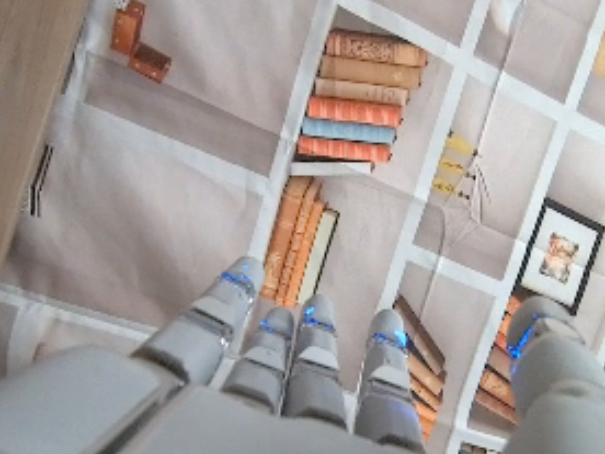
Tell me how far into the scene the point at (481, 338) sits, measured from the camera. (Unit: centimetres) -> approx. 55.2 cm
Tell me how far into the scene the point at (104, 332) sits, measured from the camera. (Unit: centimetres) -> approx. 48.3 cm
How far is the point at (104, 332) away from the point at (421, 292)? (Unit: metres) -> approx. 0.336 m
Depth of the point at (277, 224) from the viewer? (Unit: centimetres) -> approx. 50.8 cm
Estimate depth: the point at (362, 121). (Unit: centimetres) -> approx. 51.8 cm
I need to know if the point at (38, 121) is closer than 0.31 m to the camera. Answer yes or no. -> no
